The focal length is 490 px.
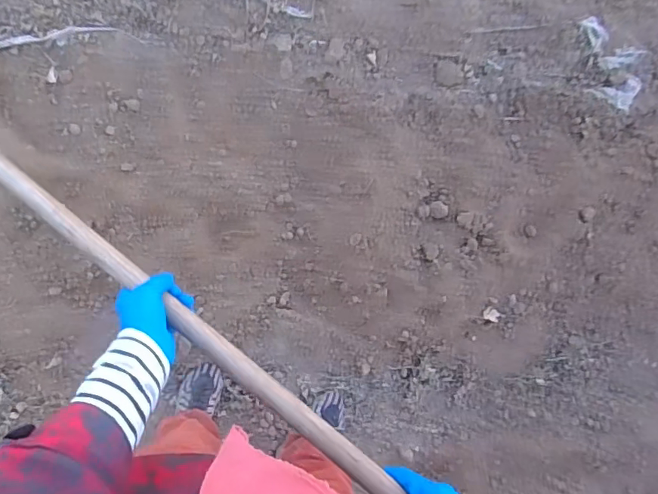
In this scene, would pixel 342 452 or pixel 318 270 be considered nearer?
pixel 342 452

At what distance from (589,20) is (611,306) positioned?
2.451 feet

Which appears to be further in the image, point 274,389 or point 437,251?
point 437,251

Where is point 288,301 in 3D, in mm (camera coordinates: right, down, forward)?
(-108, 145, 1259)

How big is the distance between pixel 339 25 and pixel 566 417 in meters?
1.216

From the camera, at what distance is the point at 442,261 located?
52.46 inches

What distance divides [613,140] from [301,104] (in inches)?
32.96

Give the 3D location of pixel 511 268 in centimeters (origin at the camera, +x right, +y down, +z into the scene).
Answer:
(47.1, 6.4, 136.3)

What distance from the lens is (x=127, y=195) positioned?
1.139 m

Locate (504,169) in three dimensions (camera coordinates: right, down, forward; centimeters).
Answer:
(45.5, -19.6, 139.8)

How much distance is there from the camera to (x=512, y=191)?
1.384 m

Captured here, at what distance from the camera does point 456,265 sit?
1337mm

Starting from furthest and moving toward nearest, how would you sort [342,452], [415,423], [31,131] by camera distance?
[415,423]
[31,131]
[342,452]

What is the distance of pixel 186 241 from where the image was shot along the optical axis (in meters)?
1.172

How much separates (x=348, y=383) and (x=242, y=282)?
39.5 cm

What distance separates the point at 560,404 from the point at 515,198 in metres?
0.593

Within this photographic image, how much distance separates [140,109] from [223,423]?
31.59 inches

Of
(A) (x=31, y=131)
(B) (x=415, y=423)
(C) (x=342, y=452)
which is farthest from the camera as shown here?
(B) (x=415, y=423)

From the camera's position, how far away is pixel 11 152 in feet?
3.512

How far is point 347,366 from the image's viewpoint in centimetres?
129.8

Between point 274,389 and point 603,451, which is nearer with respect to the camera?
point 274,389

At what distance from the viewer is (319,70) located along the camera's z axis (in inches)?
50.55

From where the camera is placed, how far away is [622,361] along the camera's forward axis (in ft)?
4.838
